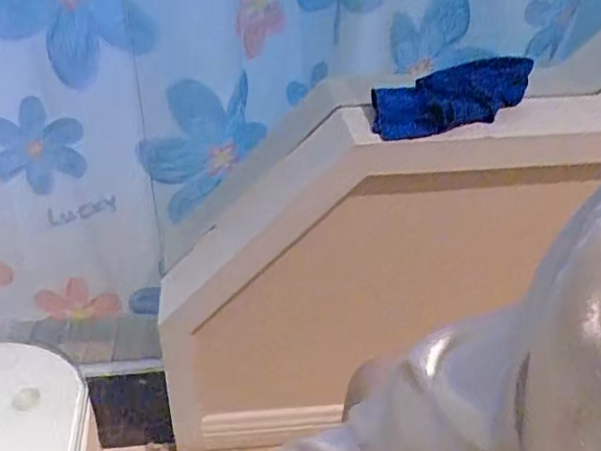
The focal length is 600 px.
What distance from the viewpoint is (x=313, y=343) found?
105.6cm

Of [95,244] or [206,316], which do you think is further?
[95,244]

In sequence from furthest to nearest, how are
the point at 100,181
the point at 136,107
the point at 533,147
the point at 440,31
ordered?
the point at 440,31 → the point at 100,181 → the point at 136,107 → the point at 533,147

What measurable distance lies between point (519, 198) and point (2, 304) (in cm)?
91.0

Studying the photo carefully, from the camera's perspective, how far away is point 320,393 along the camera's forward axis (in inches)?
43.79

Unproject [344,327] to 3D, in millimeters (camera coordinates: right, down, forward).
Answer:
(77, 178, 1052)

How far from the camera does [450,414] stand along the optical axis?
0.300m

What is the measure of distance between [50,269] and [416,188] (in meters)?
0.691

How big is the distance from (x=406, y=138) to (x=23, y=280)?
0.751 metres

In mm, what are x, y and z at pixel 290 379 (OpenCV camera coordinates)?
(-18, 278, 1083)

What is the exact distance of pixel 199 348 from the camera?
99.5cm

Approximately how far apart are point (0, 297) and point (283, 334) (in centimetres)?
53.2

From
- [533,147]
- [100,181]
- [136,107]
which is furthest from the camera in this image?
[100,181]

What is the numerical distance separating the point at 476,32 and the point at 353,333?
2.073ft

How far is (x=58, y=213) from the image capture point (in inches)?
41.00

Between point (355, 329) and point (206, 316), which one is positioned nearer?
point (206, 316)

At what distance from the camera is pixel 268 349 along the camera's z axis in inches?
40.97

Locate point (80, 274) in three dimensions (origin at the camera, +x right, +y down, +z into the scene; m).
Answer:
(-0.414, 0.091, 1.109)

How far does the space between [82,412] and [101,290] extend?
0.619 meters

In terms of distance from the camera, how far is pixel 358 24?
107.7 cm

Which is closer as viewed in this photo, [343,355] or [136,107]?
[136,107]

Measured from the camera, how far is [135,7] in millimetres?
699

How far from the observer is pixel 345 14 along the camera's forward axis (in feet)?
3.383
